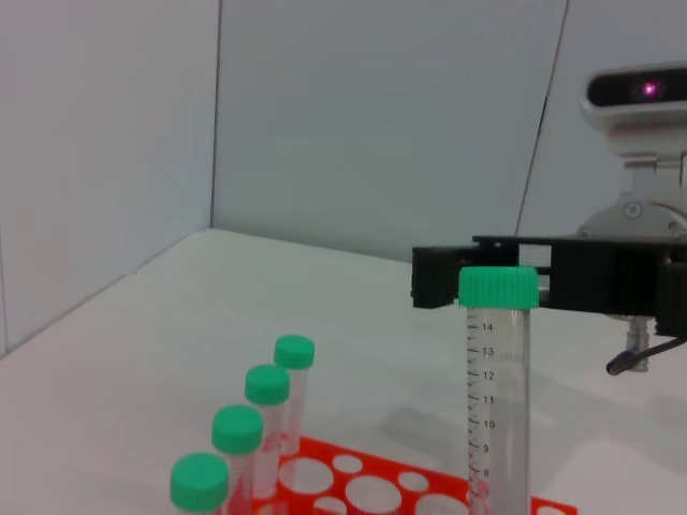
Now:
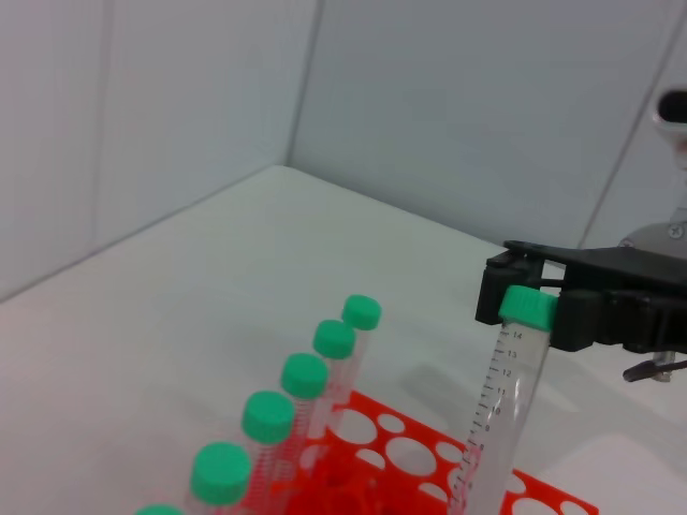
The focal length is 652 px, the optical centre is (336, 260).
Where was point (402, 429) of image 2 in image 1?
[359, 468]
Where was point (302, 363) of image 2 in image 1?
[232, 415]
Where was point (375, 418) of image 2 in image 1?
[329, 462]
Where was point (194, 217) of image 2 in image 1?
[116, 294]
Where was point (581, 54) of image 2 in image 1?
[472, 71]
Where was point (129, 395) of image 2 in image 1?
[62, 494]
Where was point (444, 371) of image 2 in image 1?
[400, 401]
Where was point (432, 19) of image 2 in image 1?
[324, 62]
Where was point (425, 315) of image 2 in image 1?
[372, 349]
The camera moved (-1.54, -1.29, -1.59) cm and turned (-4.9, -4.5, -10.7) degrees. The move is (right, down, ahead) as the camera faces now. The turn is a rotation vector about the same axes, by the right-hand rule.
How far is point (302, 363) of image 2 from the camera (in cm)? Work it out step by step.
Same point in image 1: (232, 415)
Lens distortion: small
With the camera's turn undone = (232, 415) rotated by (4.9, 4.5, 10.7) degrees = (264, 339)
Shift in x = 264 - 302 = -38 px
Pixels from centre = 264 - 336 = -72 px
Depth = (focal length * move right - pixels from centre * move ahead) / shift = (652 * (-1.54) - (-72) * (-1.59)) / (-38) = (-1004.08 - 114.48) / (-38) = -1118.56 / (-38) = 29.4 cm
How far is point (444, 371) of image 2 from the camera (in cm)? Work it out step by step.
Same point in image 1: (400, 401)
Lens distortion: small
With the camera's turn undone = (400, 401) rotated by (4.9, 4.5, 10.7) degrees = (428, 359)
Shift in x = 428 - 444 = -16 px
Pixels from centre = 428 - 336 = 92 px
Depth = (focal length * move right - pixels from centre * move ahead) / shift = (652 * (-1.54) - 92 * (-1.59)) / (-16) = (-1004.08 - (-146.28)) / (-16) = -857.8 / (-16) = 53.6 cm
